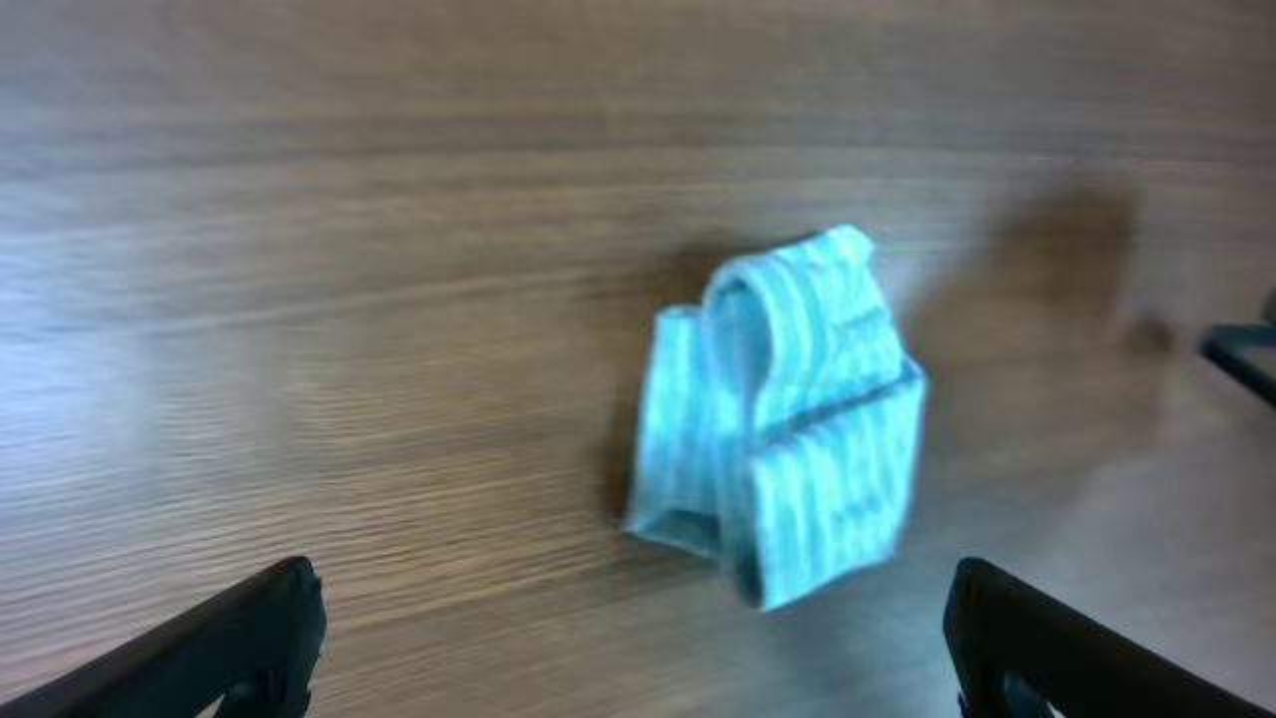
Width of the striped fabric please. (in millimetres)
104
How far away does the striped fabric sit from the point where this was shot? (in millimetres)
215
